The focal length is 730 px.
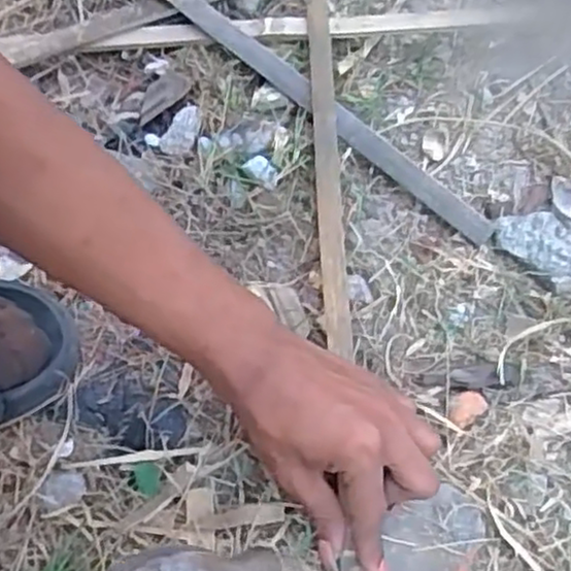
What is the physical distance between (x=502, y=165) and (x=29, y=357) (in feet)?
1.206

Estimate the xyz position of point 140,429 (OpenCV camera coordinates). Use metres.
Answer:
(-0.093, 0.093, 0.476)

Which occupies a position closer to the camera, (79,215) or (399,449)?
(79,215)

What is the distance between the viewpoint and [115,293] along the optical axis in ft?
1.179

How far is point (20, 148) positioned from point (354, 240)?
260 mm

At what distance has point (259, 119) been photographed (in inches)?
21.69

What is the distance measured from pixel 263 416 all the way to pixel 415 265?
17.7 centimetres

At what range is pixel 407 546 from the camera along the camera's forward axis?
1.403 feet

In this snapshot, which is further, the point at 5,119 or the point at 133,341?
the point at 133,341

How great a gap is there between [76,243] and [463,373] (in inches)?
10.34

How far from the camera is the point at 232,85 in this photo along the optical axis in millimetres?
570

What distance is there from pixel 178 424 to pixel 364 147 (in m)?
0.240

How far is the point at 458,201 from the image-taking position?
53.1 centimetres

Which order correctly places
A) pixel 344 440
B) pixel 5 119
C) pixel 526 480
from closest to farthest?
pixel 5 119 < pixel 344 440 < pixel 526 480

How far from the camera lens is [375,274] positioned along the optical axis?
0.508 metres

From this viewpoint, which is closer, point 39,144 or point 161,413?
point 39,144

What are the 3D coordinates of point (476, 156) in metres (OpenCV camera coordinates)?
(0.147, -0.099, 0.559)

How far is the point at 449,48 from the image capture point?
23.25 inches

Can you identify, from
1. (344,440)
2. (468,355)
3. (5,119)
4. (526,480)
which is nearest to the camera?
(5,119)

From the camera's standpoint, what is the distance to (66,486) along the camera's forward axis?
1.515 feet

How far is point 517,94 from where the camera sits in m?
0.571

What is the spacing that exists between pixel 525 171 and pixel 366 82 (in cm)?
14.0

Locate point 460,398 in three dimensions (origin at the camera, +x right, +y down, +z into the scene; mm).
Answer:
(113, 73, 470)
